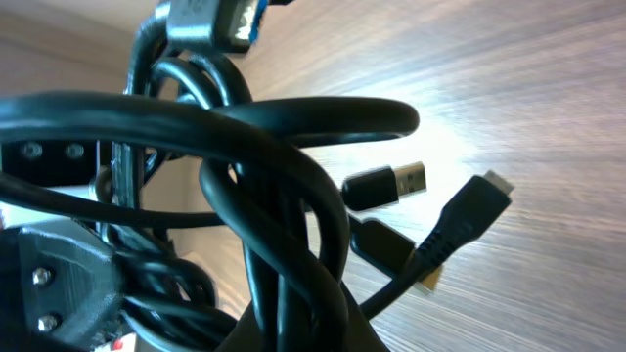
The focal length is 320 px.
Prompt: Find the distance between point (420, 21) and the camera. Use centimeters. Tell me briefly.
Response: Close to 34.0 cm.

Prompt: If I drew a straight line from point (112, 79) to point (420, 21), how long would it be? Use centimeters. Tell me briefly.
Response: Roughly 78.2 cm in a straight line.

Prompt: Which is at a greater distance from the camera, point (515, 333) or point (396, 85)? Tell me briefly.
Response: Point (396, 85) is deeper.

